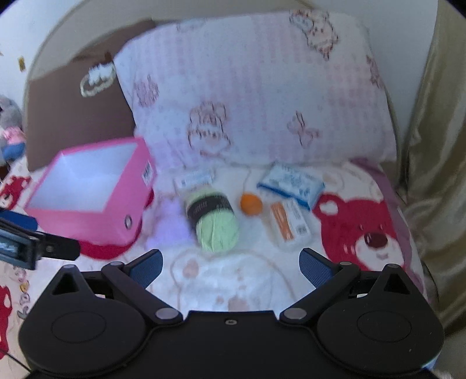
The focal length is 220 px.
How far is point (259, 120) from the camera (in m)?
0.44
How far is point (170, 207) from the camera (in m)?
0.44
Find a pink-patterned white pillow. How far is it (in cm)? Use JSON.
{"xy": [256, 96], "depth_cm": 42.8}
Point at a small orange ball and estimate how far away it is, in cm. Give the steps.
Pixel: (250, 204)
Edges: (239, 204), (262, 204)
Apparent size = 262 − 239 = 23 px
Physical size ≈ 4.3 cm
Distance = focal length × physical size ÷ apparent size = 220 × 4.3 ÷ 23 = 41.1 cm
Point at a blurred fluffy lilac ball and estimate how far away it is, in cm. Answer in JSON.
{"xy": [169, 222], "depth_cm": 41.4}
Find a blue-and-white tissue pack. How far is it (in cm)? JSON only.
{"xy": [293, 184], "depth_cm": 42.1}
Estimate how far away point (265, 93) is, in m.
0.42
